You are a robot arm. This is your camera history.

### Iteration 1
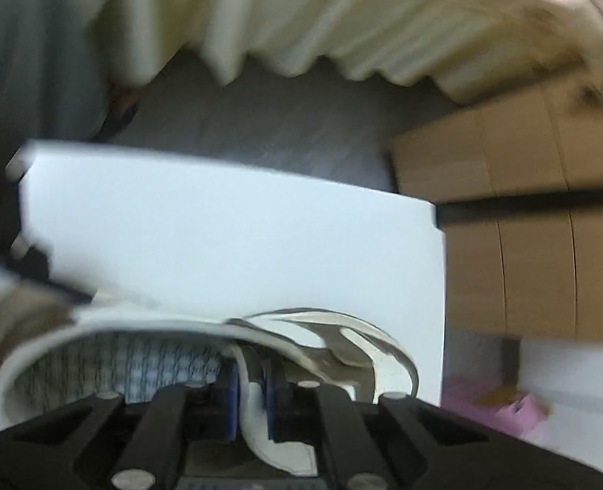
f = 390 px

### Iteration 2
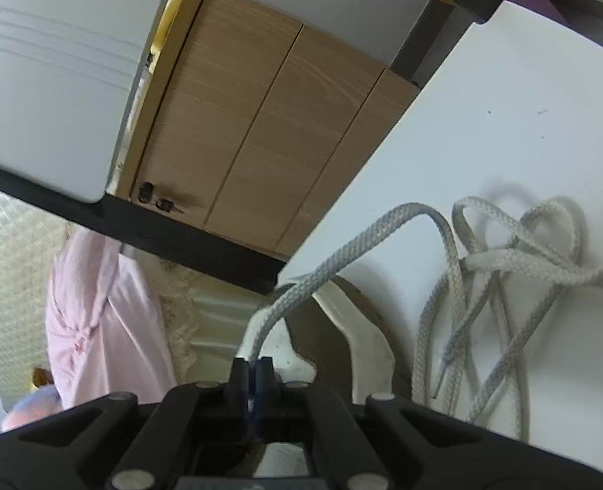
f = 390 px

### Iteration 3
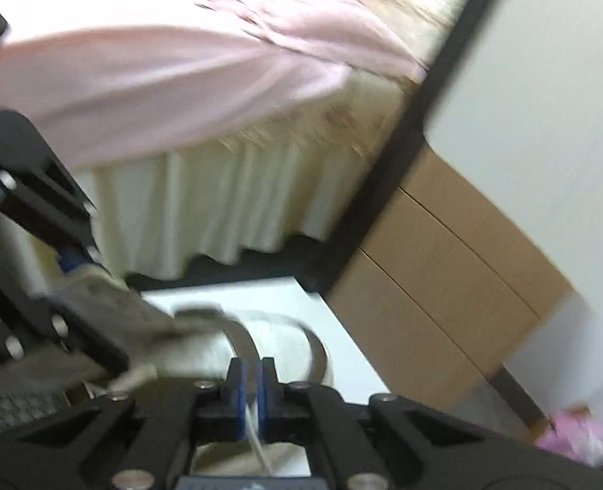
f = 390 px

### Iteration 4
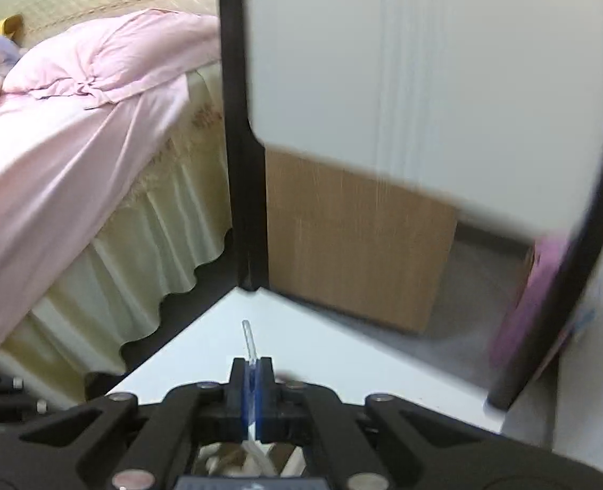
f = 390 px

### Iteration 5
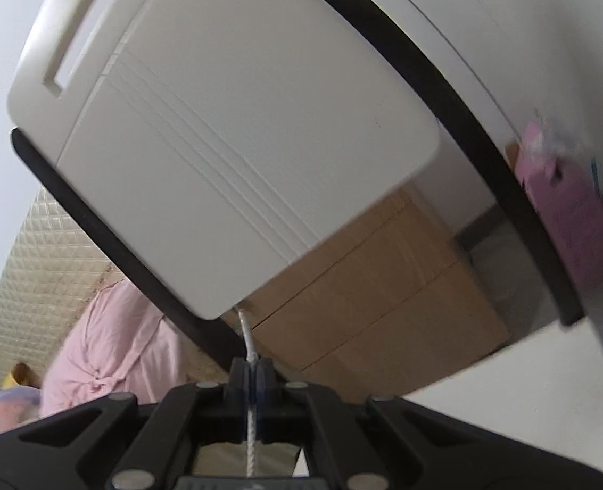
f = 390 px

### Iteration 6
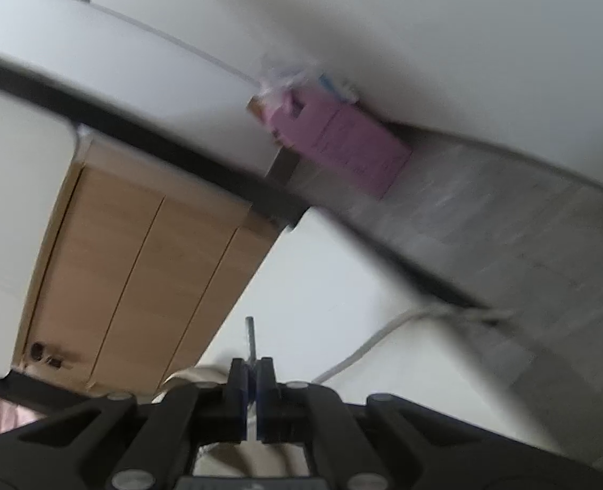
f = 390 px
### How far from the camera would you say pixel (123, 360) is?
68.0 centimeters

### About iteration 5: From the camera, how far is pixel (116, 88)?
29.4 centimeters

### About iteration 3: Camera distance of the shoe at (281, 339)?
25.2 centimeters

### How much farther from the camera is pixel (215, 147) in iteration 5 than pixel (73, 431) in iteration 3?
23.8 centimeters

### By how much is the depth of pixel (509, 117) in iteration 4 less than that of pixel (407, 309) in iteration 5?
47.7 centimeters

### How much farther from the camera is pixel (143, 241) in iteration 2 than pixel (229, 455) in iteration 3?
16.0 centimeters

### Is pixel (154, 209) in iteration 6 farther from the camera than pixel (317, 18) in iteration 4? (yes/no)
yes

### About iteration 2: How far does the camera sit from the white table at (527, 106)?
16.5 centimeters

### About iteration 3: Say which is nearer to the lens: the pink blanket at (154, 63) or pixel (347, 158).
the pink blanket at (154, 63)

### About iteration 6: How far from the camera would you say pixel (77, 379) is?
64.3 centimeters

